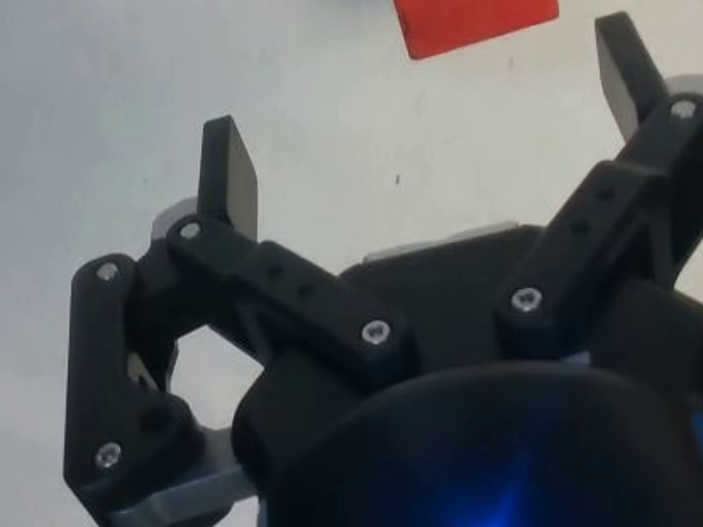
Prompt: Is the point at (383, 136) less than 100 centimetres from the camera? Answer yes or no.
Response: yes

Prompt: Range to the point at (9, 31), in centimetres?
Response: 36.3 centimetres

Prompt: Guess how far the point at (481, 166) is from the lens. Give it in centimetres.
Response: 44.0 centimetres

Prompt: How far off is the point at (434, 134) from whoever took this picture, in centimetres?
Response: 42.3 centimetres

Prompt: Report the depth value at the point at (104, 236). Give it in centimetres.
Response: 44.1 centimetres

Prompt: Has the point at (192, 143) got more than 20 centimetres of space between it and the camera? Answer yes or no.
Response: yes

